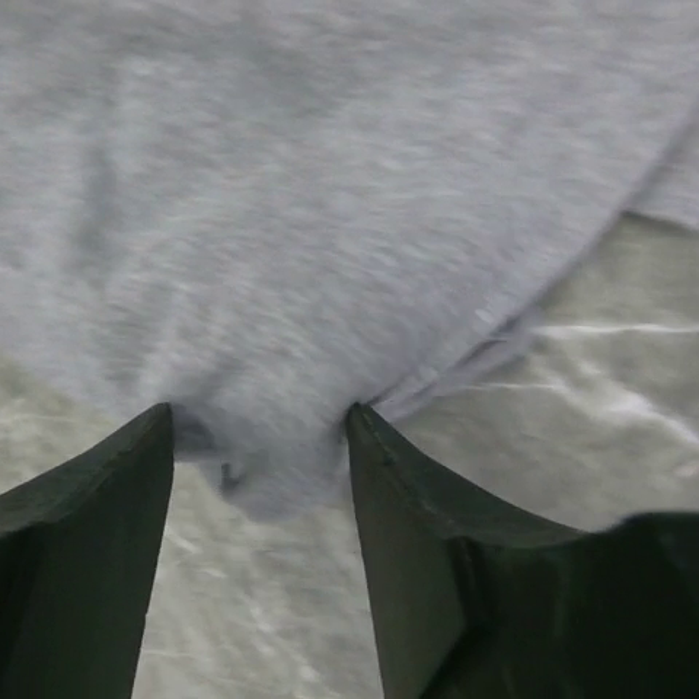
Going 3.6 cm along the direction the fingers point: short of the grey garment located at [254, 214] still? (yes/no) yes
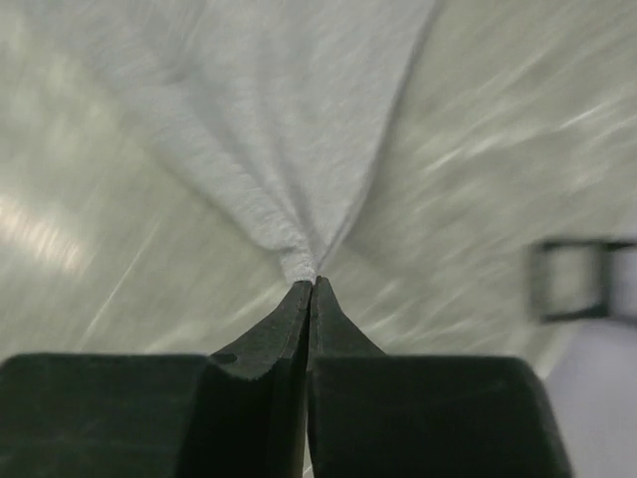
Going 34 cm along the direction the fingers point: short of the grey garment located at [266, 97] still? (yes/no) no
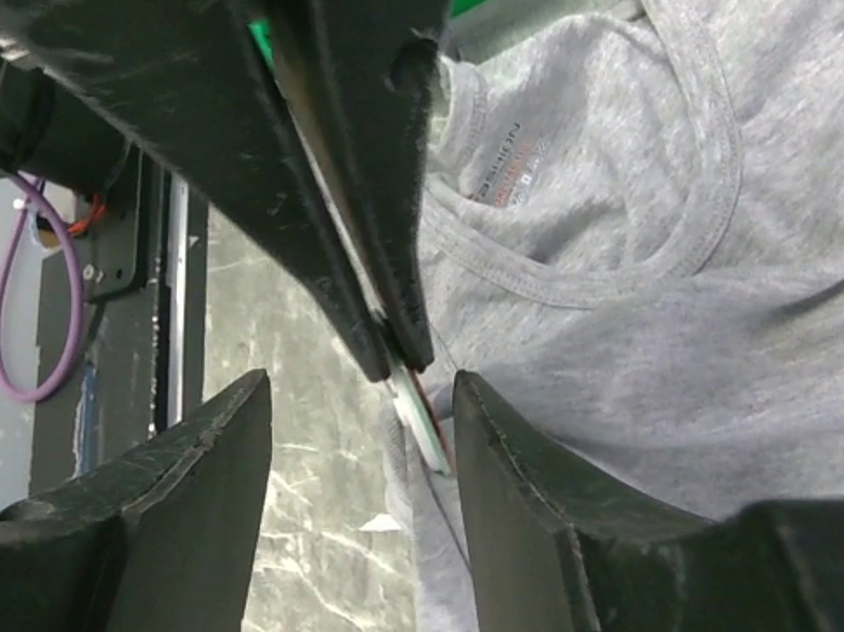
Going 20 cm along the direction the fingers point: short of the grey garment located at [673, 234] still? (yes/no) no
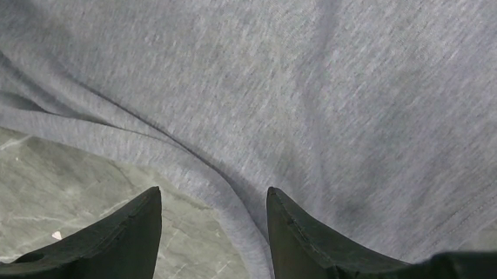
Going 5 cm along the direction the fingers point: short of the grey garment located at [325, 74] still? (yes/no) yes
